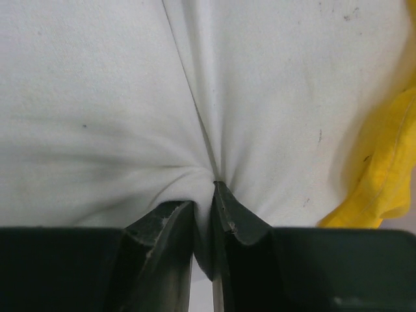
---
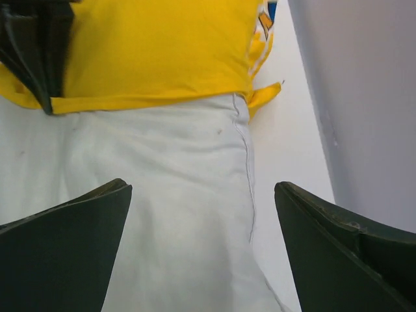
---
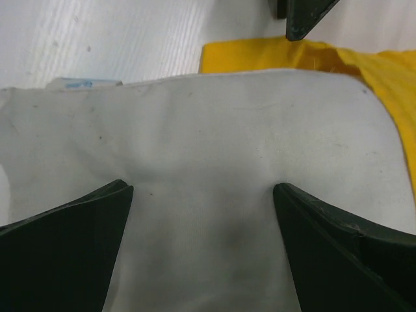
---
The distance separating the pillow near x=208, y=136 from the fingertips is 2.9cm.
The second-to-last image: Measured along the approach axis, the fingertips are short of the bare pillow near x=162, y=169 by 7.3cm.
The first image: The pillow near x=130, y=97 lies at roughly 11.2cm from the camera.
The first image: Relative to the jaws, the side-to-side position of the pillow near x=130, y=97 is 3.1cm to the left.
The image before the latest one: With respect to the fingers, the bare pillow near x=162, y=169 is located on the left.
